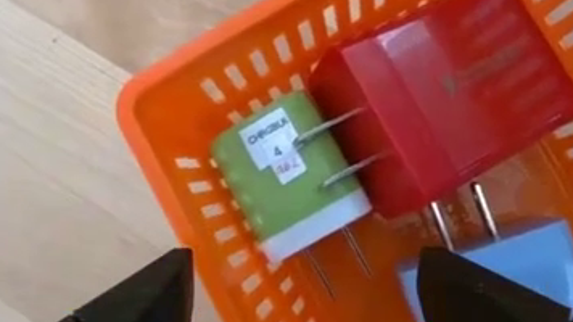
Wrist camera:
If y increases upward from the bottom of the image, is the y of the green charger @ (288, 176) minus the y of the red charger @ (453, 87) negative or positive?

negative

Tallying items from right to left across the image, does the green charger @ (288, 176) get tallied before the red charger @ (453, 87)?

no

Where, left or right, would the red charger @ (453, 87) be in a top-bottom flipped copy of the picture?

right

